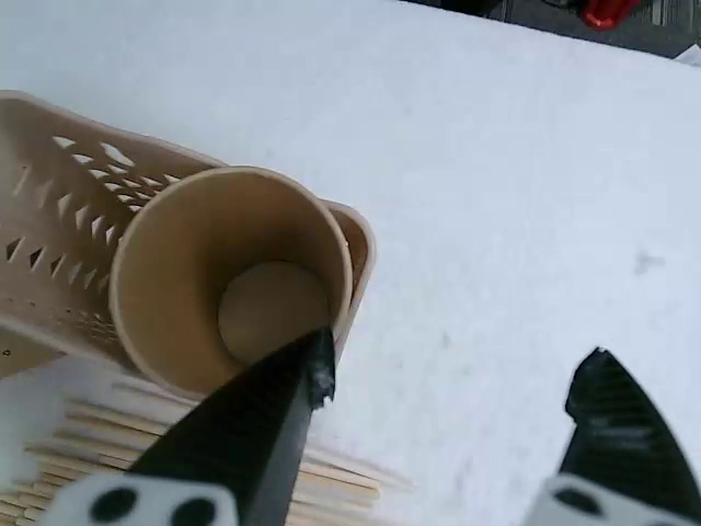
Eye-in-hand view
Which lies at the greater depth: the spot at [229, 285] or the spot at [604, 88]? spot at [604, 88]
From this vantage point, how far off is the spot at [397, 56]? (in mm) Roughly is fine. Digits only. 357
Depth to the spot at [205, 32], please. (in mm) Roughly is fine. Digits only. 355
